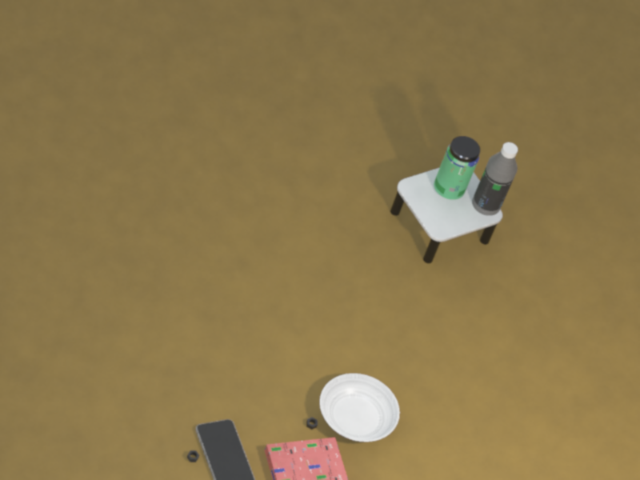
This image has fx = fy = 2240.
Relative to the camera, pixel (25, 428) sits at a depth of 4.05 m.
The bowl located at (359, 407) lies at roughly 4.23 m from the camera.
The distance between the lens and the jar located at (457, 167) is 4.42 m.
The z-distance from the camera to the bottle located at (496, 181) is 4.42 m.
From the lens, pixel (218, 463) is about 4.08 m away.
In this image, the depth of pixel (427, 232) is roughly 4.44 m.
